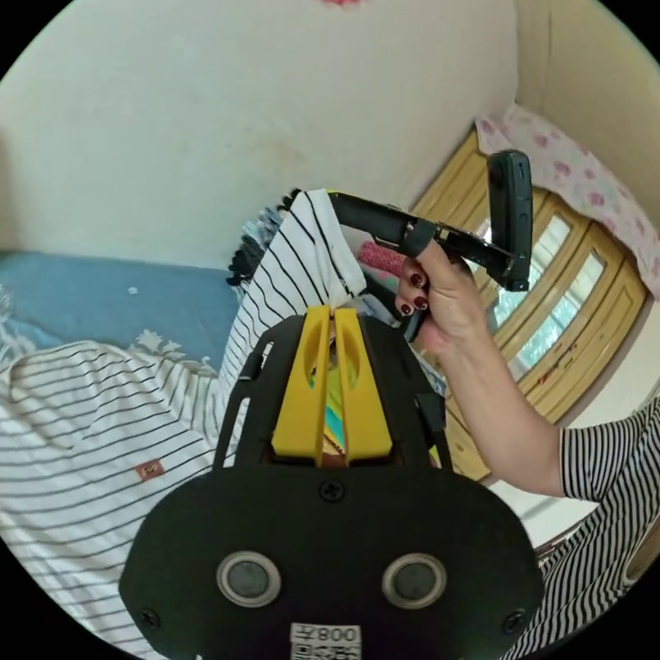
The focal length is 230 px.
Please identify which of the spot at 460,198 and the spot at 155,404 is nearest the camera.

spot at 155,404

Please identify which of the spot at 474,205 and the spot at 158,218 is nearest the camera.

spot at 158,218

Please identify which of the spot at 223,291 and the spot at 195,394 is nearest the camera.

spot at 195,394

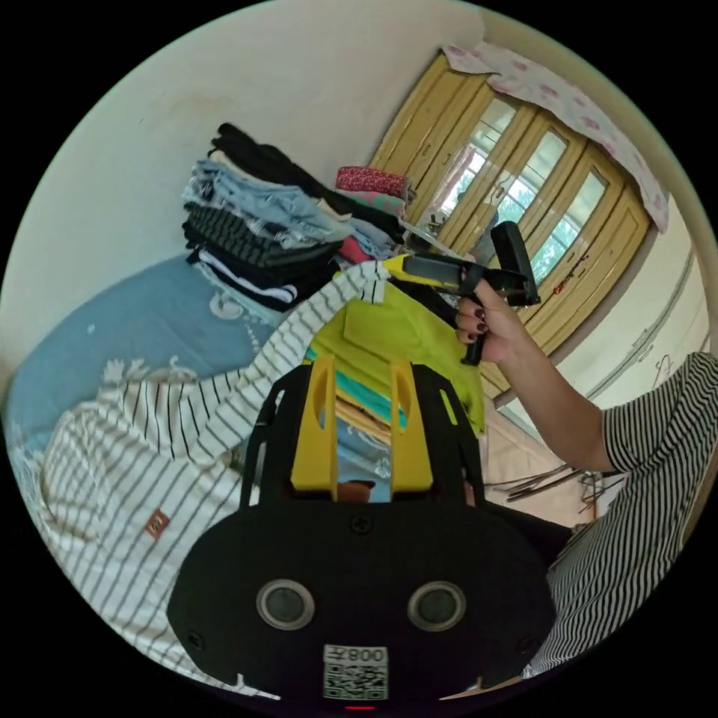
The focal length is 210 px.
Please identify which of the spot at 197,500 and the spot at 211,327 is nearest the camera.

spot at 197,500

Please identify which of the spot at 203,463 and the spot at 217,348 is nearest the camera.

spot at 203,463

